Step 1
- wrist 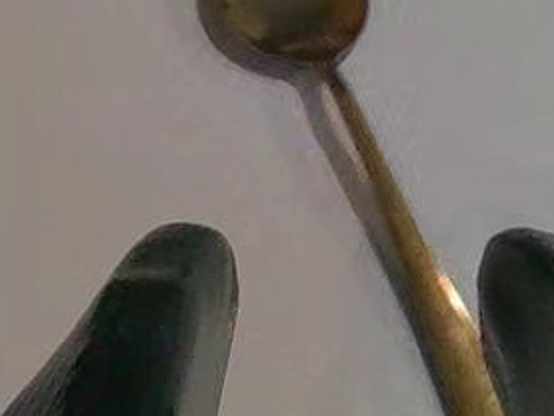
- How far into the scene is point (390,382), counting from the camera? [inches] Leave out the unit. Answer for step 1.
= 6.5
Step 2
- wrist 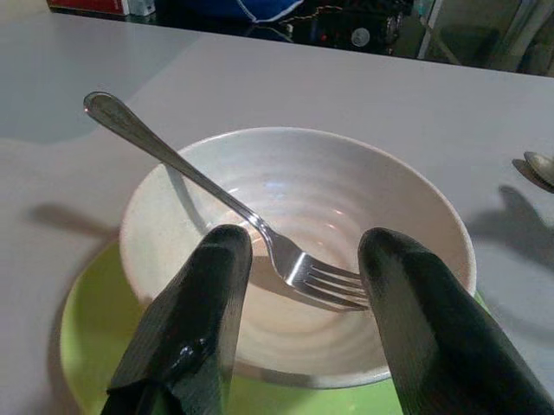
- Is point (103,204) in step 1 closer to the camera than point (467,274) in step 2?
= No.
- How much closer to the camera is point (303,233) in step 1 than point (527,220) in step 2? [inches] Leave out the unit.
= 4.2
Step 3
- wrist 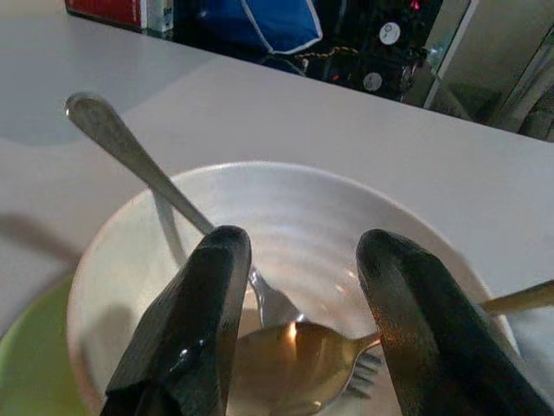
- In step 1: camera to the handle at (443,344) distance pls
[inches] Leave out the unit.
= 6.6
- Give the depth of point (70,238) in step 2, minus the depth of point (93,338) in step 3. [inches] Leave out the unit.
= 4.7
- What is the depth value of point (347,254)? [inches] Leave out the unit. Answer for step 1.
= 7.1
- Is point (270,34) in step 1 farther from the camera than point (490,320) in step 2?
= Yes.
